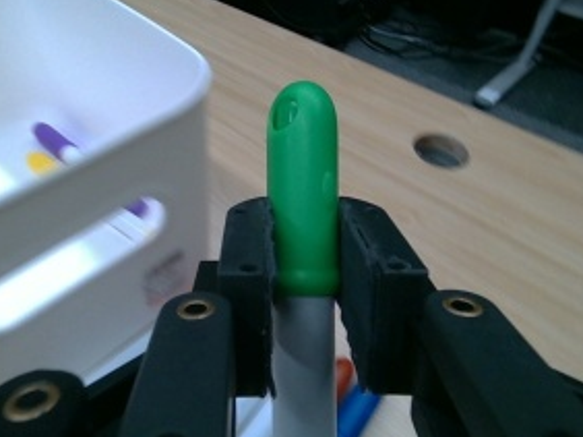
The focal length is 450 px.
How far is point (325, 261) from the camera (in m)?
0.10
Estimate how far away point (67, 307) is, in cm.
19.0
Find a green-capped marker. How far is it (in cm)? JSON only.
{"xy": [300, 125], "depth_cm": 9.6}
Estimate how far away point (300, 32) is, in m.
1.72
